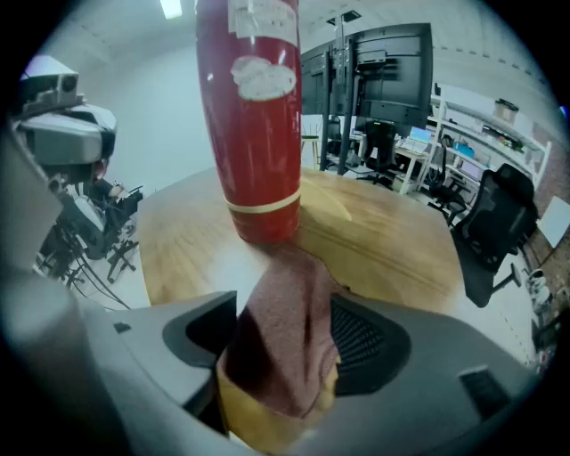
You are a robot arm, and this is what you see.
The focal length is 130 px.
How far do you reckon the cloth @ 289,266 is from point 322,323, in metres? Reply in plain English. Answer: The vector from the cloth @ 289,266 to point 322,323 has a length of 0.086 m.
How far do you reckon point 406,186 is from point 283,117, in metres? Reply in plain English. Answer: The vector from point 406,186 to point 283,117 has a length of 2.367 m.
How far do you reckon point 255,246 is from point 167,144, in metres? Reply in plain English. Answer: The vector from point 255,246 to point 167,144 has a length of 0.746 m.
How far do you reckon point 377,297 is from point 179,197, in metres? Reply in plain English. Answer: The vector from point 377,297 to point 179,197 has a length of 0.594 m.
